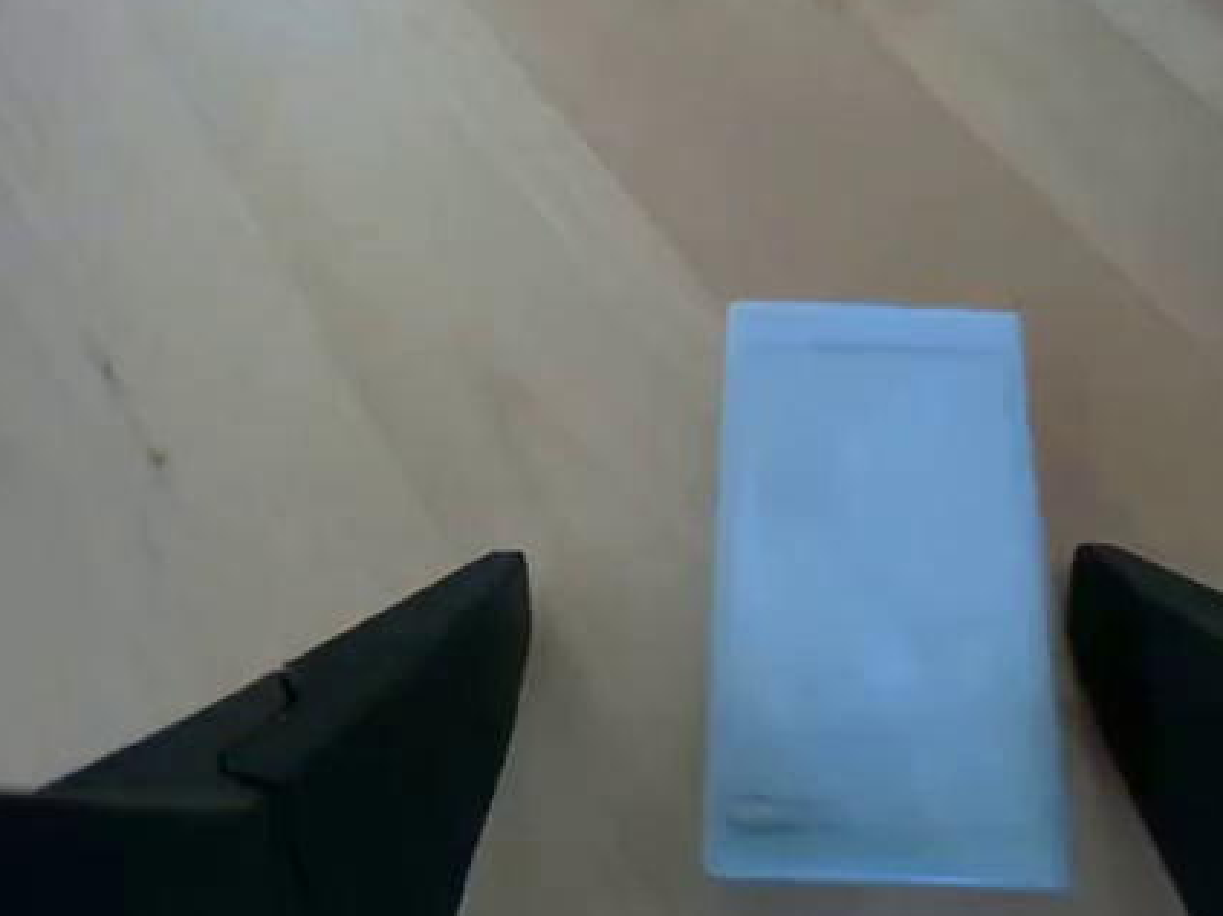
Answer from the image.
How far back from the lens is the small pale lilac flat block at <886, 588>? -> 0.10 metres.
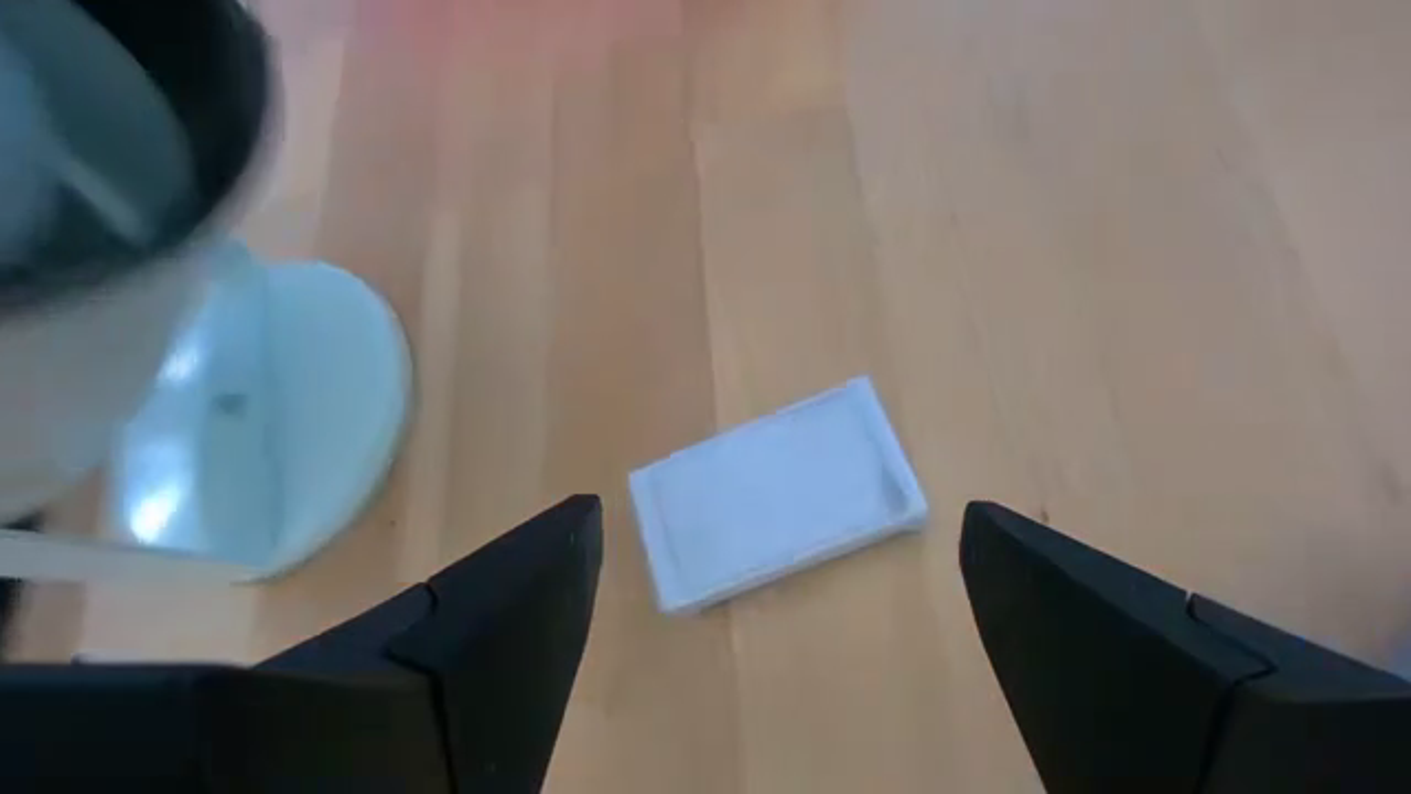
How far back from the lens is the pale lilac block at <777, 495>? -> 0.16 metres.
